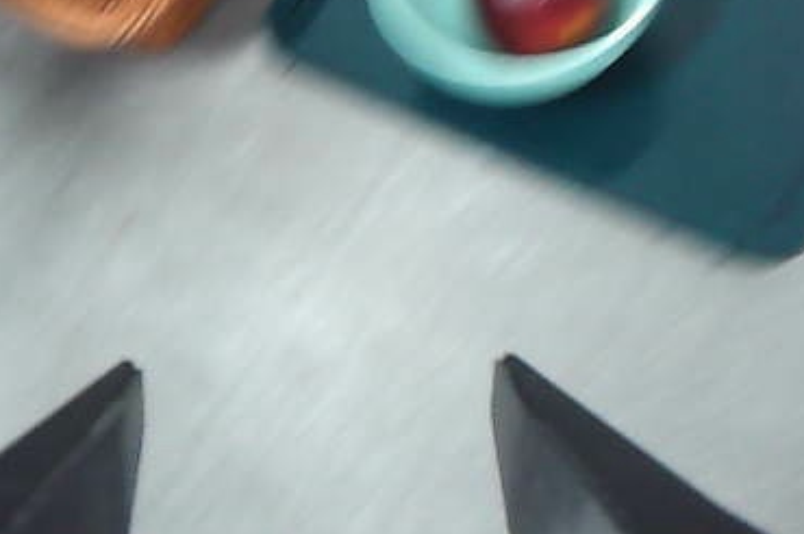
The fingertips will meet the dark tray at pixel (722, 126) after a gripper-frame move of 0.171 meters right, 0.065 meters down and 0.283 meters forward.
